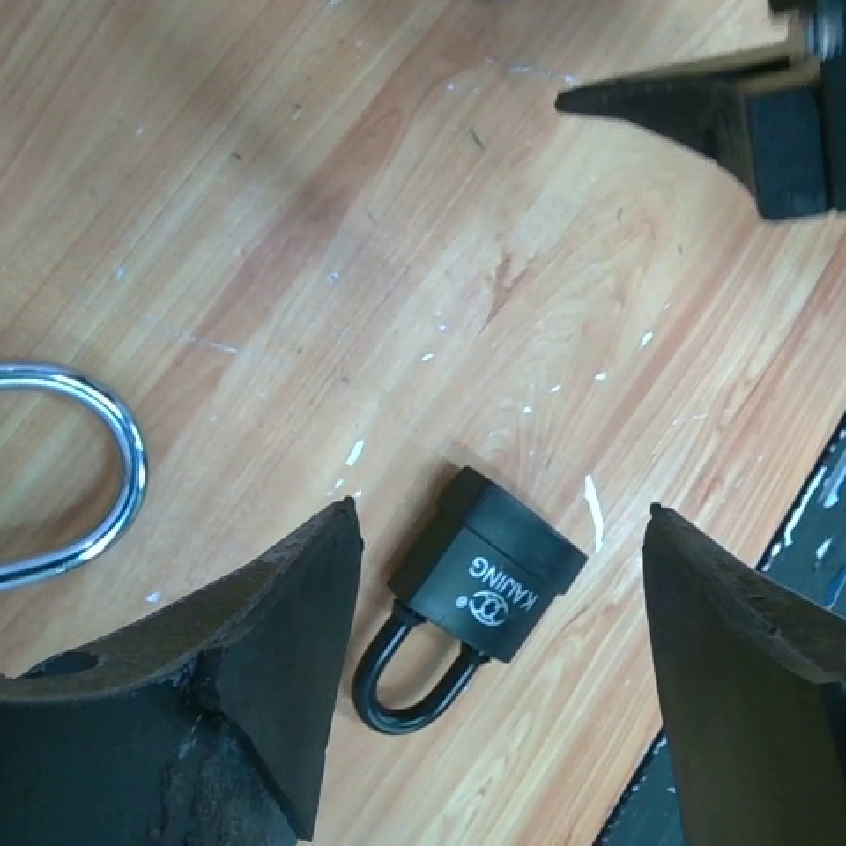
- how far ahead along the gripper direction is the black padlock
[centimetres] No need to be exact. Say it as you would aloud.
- Four centimetres
